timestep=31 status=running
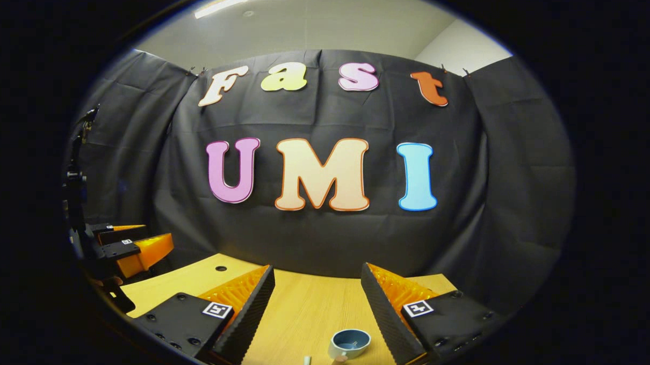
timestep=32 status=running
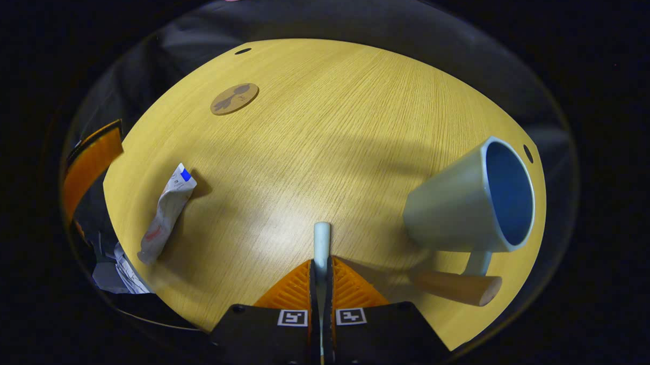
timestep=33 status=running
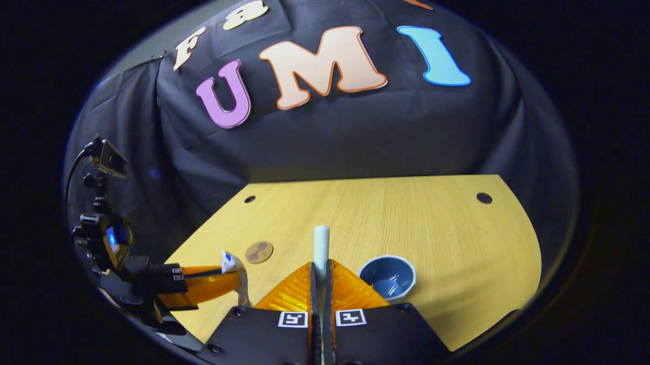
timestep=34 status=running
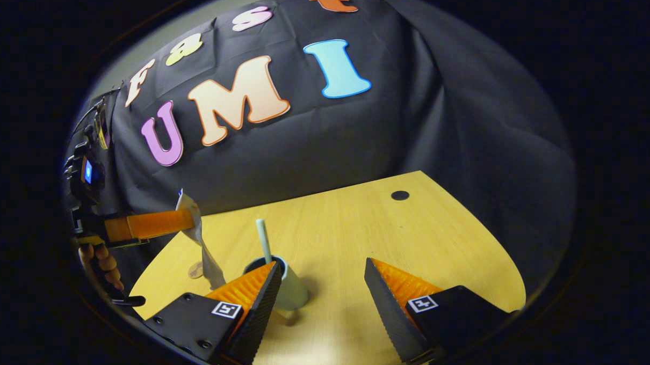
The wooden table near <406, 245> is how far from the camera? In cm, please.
29.3 centimeters.

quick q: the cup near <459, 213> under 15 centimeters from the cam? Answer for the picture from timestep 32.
Yes.

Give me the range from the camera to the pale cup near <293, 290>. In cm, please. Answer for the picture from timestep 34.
20.1 centimeters.

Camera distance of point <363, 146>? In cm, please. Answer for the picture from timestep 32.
18.1 centimeters.

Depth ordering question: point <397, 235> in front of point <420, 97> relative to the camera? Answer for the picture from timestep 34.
Yes.

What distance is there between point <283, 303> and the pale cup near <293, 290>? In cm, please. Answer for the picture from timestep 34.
3.3 centimeters.

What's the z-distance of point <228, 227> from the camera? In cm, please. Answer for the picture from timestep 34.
54.4 centimeters.

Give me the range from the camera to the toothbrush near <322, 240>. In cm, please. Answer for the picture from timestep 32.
14.1 centimeters.

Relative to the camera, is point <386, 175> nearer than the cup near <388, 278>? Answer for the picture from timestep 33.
No.

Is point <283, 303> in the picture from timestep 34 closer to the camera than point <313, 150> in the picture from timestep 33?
Yes.

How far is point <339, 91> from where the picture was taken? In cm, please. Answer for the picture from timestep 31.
70.5 centimeters.

